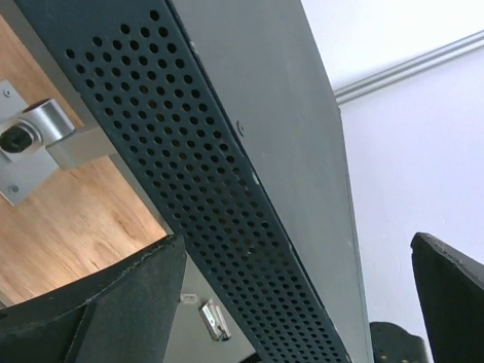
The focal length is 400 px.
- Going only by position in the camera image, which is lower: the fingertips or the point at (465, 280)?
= the point at (465, 280)
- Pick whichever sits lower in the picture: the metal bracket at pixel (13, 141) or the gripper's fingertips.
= the gripper's fingertips
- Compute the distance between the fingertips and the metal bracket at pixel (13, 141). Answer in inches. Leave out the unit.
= 13.2
